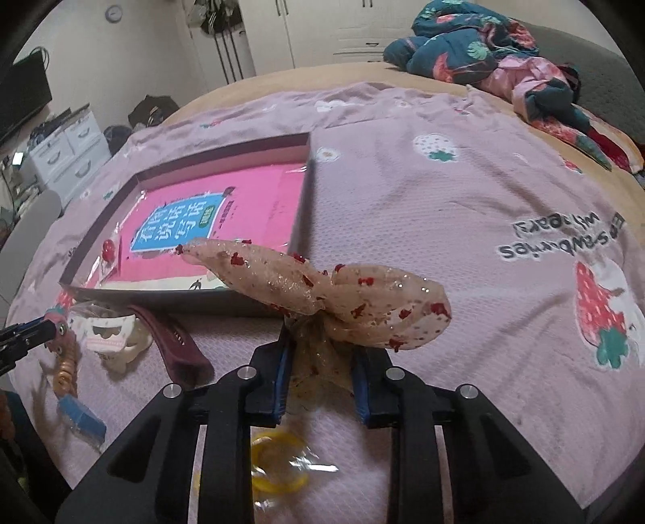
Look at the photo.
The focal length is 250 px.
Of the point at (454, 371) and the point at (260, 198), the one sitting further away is the point at (260, 198).
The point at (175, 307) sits 16 centimeters from the camera.
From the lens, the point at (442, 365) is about 12 centimeters away.
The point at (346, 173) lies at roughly 26 centimeters from the camera.
